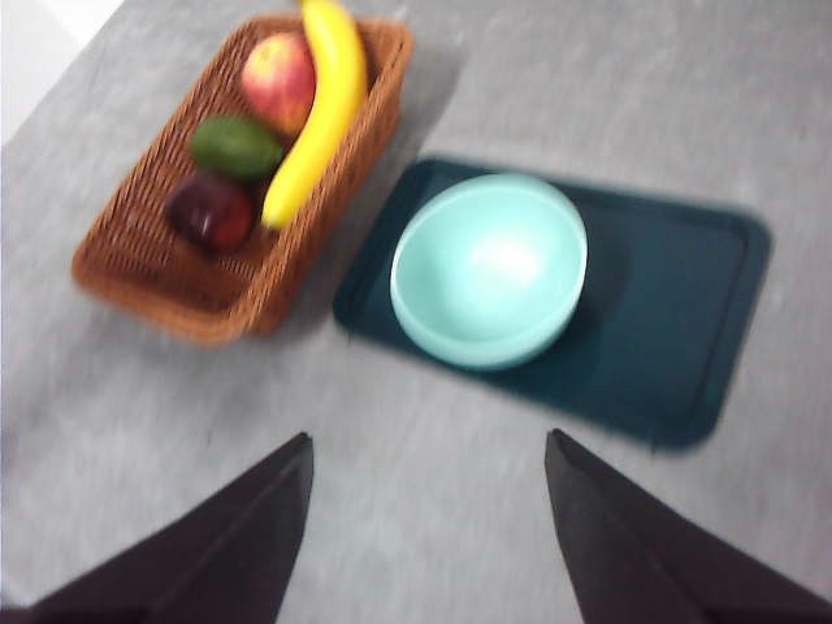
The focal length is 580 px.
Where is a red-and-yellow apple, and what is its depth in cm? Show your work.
Position in the image: (280, 81)
Endpoints: (245, 96), (314, 75)
Size in pixels = √((314 − 245)² + (96 − 75)²) = 72 px
True size ≈ 6.3 cm
Distance from the camera = focal length × true size ÷ size in pixels = 580 × 6.3 ÷ 72 = 50.8 cm
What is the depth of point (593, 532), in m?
0.094
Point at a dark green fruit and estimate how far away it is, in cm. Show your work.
Position in the image: (237, 146)
Endpoints: (227, 176), (248, 116)
Size in pixels = √((248 − 227)² + (176 − 116)²) = 64 px
True size ≈ 5.3 cm
Distance from the camera = focal length × true size ÷ size in pixels = 580 × 5.3 ÷ 64 = 48.0 cm
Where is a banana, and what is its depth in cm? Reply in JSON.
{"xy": [319, 109], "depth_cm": 47.1}
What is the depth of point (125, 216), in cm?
48.9
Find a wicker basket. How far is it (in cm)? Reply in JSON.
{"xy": [137, 267], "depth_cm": 49.7}
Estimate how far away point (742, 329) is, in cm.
34.6
